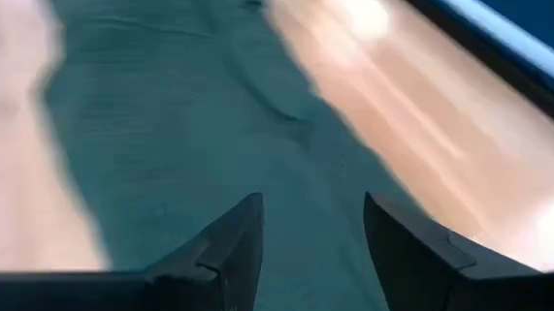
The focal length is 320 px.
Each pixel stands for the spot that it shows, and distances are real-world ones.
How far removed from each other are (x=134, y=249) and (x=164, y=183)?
0.047m

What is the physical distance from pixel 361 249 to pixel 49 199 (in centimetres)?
20.8

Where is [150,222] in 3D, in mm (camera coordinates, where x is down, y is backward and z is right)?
(43, -203, -81)

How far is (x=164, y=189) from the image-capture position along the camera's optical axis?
217 mm

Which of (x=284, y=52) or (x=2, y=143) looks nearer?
(x=2, y=143)

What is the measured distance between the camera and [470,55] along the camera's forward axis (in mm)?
400

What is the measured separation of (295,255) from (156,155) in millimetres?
122

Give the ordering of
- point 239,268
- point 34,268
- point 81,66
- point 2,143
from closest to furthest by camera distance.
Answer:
point 239,268 < point 34,268 < point 2,143 < point 81,66

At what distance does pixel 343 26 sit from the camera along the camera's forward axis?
38.8 centimetres

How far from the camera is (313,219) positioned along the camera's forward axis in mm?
221

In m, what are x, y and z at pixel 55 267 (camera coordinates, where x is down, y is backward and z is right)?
(0.065, -0.181, -0.127)

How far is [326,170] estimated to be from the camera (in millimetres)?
247

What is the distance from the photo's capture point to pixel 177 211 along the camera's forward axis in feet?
0.686

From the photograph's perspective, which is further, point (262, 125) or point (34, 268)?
point (262, 125)

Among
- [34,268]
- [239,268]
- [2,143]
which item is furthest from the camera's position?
[2,143]

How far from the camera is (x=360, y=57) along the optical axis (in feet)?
1.167

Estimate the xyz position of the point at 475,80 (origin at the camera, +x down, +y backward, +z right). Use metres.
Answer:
(-0.089, -0.370, 0.238)

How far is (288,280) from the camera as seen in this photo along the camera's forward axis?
0.197 metres

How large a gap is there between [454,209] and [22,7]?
44.0 centimetres

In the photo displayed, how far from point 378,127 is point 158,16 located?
0.253m

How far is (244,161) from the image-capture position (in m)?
0.241

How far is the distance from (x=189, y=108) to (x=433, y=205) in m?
0.215

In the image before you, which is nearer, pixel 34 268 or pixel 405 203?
pixel 34 268
